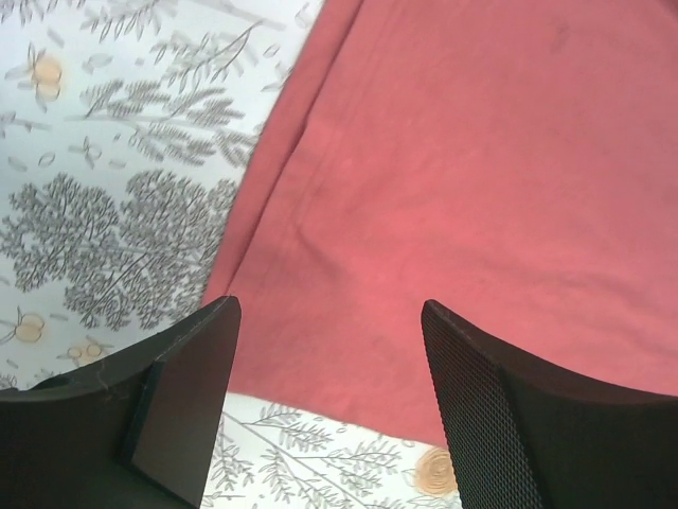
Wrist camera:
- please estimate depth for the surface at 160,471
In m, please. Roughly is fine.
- Around 0.09m.
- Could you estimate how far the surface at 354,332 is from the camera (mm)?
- Roughly 234mm from the viewpoint.
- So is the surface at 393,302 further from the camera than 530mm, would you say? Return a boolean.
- False
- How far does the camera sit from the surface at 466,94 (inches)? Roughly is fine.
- 9in from the camera.
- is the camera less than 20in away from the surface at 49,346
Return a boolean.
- True
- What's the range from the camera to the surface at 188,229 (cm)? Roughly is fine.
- Maybe 20cm.
